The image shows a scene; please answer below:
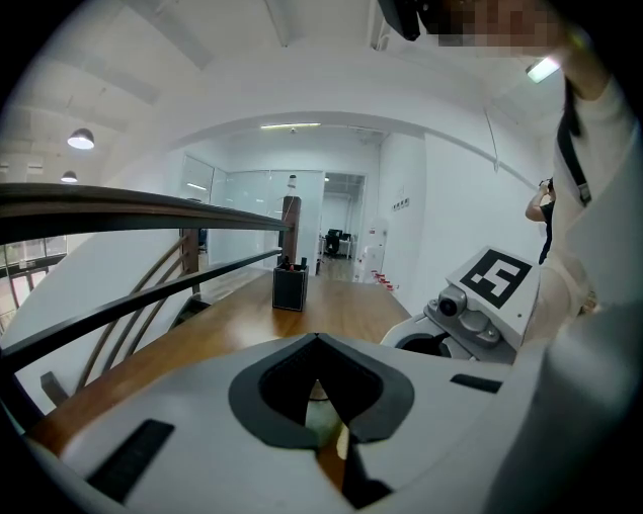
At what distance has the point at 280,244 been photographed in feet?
4.166

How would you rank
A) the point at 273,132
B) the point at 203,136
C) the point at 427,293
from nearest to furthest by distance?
the point at 427,293 < the point at 203,136 < the point at 273,132

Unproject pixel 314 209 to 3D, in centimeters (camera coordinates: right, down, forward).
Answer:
(-16.9, -112.6, 356.4)

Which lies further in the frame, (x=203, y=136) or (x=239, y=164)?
(x=239, y=164)

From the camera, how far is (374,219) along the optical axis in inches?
103.69

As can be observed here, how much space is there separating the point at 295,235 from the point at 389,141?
2815mm

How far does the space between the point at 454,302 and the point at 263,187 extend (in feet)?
13.685

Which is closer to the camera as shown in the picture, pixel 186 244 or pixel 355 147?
pixel 186 244

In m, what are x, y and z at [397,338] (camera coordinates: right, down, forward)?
(0.079, 0.085, 0.138)

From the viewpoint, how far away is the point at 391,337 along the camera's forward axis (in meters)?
0.143

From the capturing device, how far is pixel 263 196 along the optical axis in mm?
3570

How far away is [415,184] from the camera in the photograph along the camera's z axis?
156.5 centimetres

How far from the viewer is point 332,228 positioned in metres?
5.689

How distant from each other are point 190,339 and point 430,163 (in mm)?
2109

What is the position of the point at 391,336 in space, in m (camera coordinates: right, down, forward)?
(0.074, 0.085, 0.144)

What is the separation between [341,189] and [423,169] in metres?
4.136

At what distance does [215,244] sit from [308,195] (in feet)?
8.785

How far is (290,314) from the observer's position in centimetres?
41.2

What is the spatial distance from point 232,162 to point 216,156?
0.487m

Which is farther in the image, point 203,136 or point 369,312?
point 203,136

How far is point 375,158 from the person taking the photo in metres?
3.239

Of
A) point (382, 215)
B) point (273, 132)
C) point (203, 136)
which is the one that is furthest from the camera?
point (273, 132)

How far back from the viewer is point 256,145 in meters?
3.337
